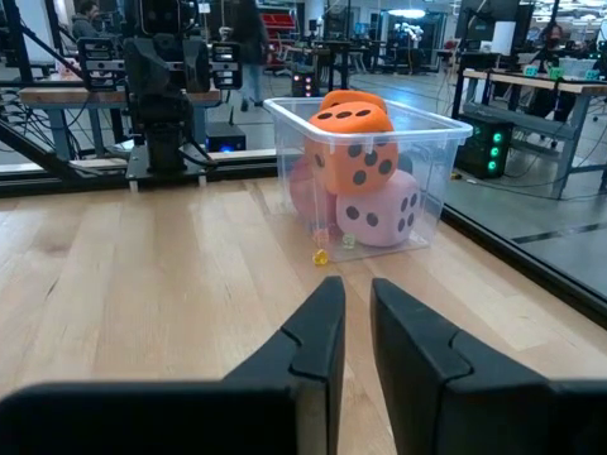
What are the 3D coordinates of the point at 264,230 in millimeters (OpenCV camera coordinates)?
(-50, 4, 541)

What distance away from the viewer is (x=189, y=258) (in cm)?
47.2

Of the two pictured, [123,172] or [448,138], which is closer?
[448,138]

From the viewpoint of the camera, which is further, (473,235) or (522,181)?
(522,181)

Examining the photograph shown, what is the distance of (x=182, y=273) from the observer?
0.443m

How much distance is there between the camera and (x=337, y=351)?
7.4cm

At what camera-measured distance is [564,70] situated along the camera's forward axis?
7.732 feet

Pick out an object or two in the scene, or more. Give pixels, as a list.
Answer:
- box (426, 127)

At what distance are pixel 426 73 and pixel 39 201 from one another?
186.00 inches

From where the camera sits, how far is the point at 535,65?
2.541 metres

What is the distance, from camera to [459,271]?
450mm

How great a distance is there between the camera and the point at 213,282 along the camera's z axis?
0.428 m

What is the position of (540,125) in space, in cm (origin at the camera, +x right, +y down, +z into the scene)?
(166.4, -71.4, 277.6)

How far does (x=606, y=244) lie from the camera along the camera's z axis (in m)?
2.293

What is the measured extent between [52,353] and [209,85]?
1.102 feet

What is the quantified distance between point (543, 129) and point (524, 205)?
1.785 ft

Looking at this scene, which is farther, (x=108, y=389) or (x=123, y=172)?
(x=123, y=172)

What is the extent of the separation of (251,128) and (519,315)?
3.086 metres
